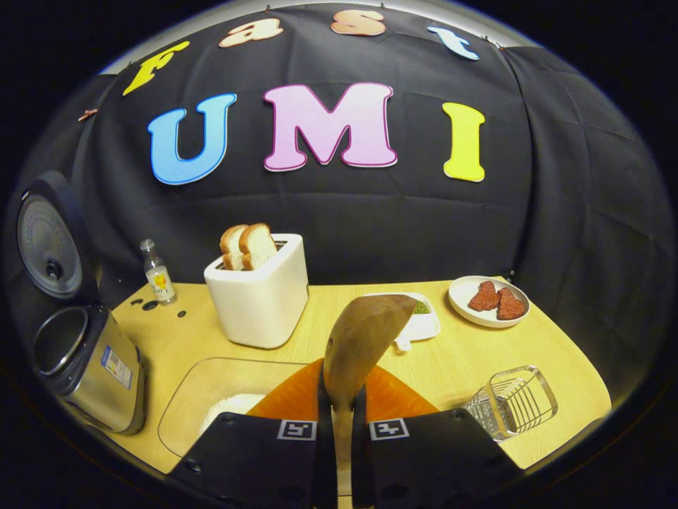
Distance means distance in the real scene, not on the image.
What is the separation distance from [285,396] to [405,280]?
2.203 feet

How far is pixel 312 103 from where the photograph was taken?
1.595 feet

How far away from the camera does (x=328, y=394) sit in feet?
0.295

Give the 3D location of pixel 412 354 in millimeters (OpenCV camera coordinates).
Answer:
(120, 186, 328)

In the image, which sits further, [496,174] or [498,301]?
[496,174]

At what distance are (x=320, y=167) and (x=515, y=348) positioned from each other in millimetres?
648

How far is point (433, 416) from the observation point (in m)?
0.060

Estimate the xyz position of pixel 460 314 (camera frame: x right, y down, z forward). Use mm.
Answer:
(249, 137, 402)

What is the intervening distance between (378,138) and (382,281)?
19.06 inches

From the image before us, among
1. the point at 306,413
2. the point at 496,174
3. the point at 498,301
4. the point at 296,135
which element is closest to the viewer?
the point at 306,413

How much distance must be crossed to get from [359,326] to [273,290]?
0.262 meters

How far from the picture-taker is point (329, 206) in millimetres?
605

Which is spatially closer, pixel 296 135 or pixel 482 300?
pixel 482 300

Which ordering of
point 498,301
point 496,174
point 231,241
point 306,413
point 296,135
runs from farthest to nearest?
point 496,174
point 296,135
point 498,301
point 231,241
point 306,413

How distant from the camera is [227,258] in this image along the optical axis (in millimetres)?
330

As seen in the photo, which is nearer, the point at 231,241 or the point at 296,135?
the point at 231,241

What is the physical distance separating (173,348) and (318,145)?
0.637 metres

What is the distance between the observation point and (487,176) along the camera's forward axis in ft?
2.012

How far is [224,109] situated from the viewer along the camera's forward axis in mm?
446

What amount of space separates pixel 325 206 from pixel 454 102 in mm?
605

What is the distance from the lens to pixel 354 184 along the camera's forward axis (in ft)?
1.940

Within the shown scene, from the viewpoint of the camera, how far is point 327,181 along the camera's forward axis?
58.0 cm

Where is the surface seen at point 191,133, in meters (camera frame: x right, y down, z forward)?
(-0.416, -0.391, 0.454)
